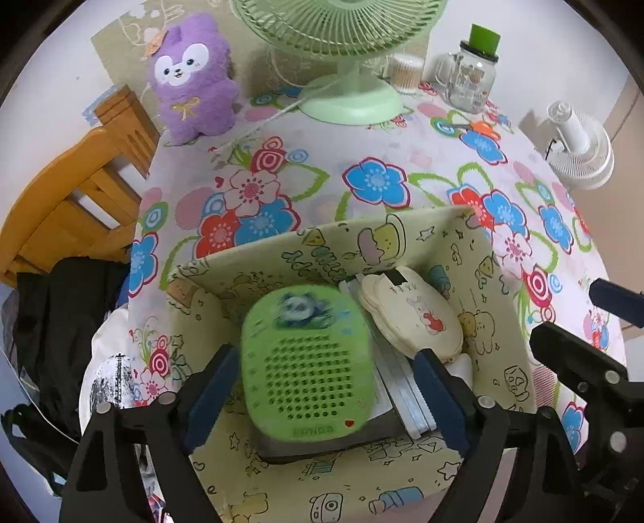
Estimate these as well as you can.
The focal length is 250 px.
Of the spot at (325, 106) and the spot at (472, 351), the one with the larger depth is the spot at (325, 106).
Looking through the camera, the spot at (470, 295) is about 15 cm away.
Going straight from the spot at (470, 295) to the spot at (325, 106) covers 32 cm.
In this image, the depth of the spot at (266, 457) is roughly 16 cm.
